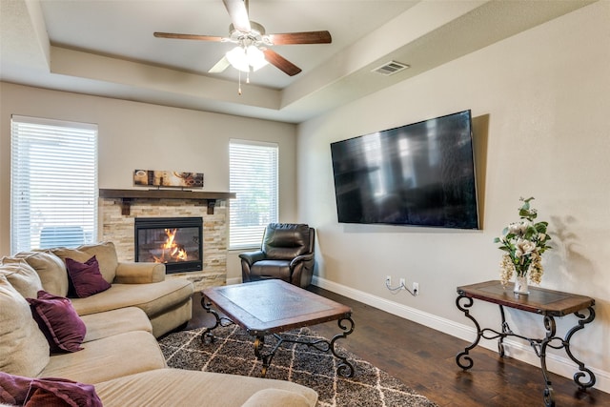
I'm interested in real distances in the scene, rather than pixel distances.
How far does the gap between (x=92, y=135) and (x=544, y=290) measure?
5.16m

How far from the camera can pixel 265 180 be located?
576 centimetres

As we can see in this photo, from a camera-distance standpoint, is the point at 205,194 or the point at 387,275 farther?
the point at 205,194

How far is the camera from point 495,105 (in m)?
3.01

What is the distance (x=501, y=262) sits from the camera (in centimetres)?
258

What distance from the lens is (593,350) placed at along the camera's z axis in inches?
94.7

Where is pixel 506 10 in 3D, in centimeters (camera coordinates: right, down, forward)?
(148, -141, 250)

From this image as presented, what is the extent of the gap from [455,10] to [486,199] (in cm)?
160

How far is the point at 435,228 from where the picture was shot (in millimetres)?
3516

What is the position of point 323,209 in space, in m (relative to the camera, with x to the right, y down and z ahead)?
(0.29, 0.09, 5.25)

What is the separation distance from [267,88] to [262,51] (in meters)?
2.08

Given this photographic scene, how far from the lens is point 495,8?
2.46 m

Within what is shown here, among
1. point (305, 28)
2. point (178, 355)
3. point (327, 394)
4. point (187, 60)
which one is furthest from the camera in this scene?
point (187, 60)

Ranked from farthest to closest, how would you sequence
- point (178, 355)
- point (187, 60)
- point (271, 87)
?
point (271, 87) → point (187, 60) → point (178, 355)

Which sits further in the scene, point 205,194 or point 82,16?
point 205,194

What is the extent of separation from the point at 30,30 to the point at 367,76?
3065 millimetres

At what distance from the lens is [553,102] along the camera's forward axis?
104 inches

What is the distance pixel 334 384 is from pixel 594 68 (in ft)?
9.48

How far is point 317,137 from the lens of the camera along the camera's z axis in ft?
17.6

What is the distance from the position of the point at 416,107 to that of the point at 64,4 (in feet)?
11.3

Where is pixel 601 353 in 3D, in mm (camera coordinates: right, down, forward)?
(2058, 1037, 2367)

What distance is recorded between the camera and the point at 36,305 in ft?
6.23

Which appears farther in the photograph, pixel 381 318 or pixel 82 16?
pixel 381 318
